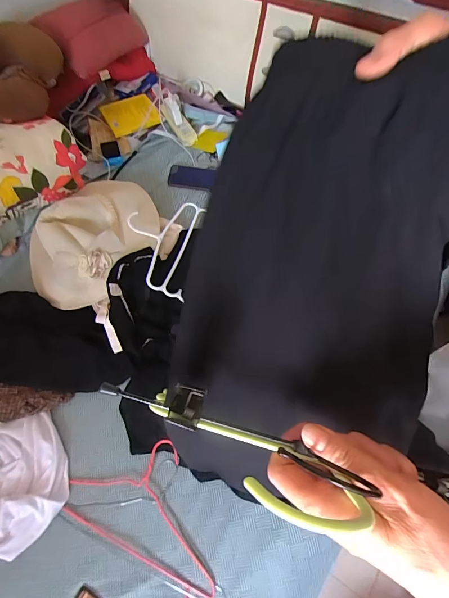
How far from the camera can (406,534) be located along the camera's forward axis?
0.171 metres

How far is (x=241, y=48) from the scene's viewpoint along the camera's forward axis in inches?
43.86

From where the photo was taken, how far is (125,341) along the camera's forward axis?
80.9 cm

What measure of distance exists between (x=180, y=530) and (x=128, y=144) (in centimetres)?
114.4

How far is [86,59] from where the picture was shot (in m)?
1.138

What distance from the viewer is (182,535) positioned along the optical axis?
673mm

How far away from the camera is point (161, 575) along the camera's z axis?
0.650 meters

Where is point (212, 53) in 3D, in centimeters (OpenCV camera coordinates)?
(-4.0, -86.3, 113.8)

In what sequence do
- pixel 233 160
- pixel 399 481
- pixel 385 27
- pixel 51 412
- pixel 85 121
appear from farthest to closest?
pixel 85 121, pixel 385 27, pixel 51 412, pixel 233 160, pixel 399 481

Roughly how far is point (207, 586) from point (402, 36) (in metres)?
0.867

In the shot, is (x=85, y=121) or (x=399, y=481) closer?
(x=399, y=481)

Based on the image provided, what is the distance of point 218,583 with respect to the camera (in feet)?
2.084

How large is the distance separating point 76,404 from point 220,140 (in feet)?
2.995

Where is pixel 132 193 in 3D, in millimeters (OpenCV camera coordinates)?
(-266, -305, 937)

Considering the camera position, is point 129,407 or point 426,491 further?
point 129,407

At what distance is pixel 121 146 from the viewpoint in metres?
1.143

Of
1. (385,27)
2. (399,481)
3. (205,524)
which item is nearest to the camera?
(399,481)

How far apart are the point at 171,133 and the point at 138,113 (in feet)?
0.470

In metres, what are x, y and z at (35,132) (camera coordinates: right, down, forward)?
(-0.503, -0.443, 0.864)

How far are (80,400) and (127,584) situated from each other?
384 mm

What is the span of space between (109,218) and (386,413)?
0.831 meters

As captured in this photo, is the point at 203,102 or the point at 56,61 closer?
the point at 56,61

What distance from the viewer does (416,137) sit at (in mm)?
227
